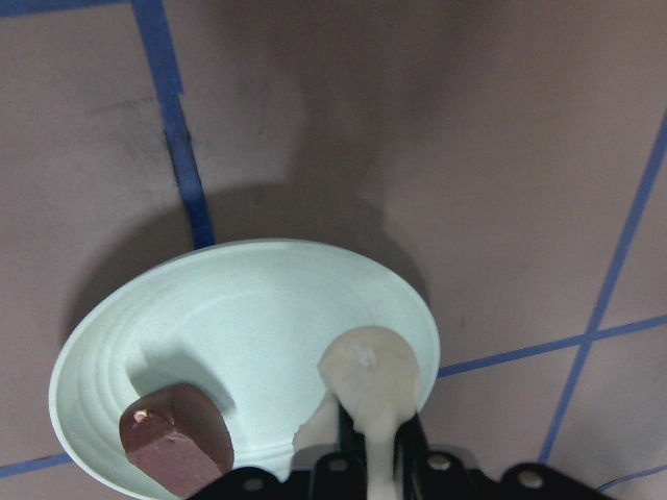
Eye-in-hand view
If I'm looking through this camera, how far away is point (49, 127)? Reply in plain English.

Looks like 17.7 centimeters.

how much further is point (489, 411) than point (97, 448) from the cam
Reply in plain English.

10.6 centimeters farther.

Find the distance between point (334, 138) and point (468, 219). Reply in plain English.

roughly 8.8 centimeters

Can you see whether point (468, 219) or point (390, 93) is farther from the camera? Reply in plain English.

Point (468, 219).

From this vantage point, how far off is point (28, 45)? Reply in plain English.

About 16.1 centimeters.

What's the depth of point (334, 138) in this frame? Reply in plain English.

Close to 20.7 centimeters.

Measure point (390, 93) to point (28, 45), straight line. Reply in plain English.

13.2 centimeters

